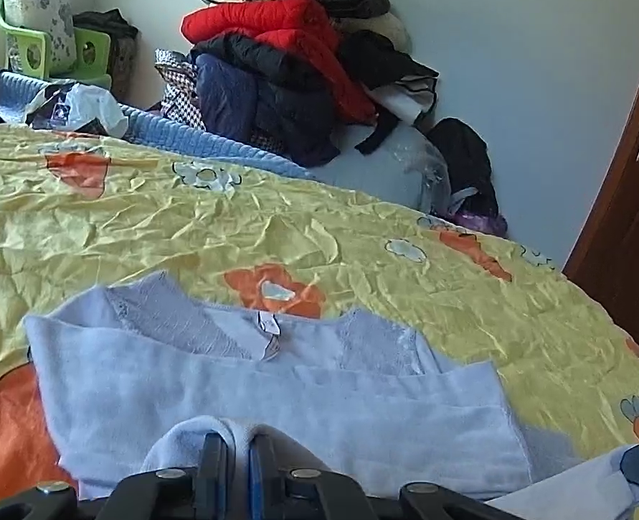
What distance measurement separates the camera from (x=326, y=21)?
163.4cm

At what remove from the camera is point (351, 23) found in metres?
1.785

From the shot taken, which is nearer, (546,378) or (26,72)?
(546,378)

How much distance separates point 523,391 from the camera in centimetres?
48.5

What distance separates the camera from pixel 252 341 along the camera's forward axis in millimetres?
404

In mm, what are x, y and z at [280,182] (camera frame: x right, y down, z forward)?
(-58, -120, 820)

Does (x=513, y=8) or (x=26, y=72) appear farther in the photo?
(x=513, y=8)

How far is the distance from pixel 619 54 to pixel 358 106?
119.1 centimetres

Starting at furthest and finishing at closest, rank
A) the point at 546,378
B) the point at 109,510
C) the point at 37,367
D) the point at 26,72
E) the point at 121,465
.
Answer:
1. the point at 26,72
2. the point at 546,378
3. the point at 37,367
4. the point at 121,465
5. the point at 109,510

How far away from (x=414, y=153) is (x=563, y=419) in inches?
57.20

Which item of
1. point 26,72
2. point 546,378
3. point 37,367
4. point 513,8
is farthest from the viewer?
point 513,8

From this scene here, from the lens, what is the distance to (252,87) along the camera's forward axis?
1588mm

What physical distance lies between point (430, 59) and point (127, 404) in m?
2.146

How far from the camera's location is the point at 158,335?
14.29 inches

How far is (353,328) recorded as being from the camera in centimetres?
47.7

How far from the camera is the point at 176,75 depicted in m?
1.591

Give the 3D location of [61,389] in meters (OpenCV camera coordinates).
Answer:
(-0.145, 0.072, 0.271)

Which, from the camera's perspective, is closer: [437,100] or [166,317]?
[166,317]

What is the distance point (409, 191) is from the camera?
180.7 centimetres

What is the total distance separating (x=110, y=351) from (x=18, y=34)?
1.997 meters

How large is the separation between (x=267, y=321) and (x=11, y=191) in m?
0.319

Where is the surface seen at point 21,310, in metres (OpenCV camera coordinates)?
(-0.213, 0.033, 0.344)

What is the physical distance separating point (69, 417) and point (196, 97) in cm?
147.9
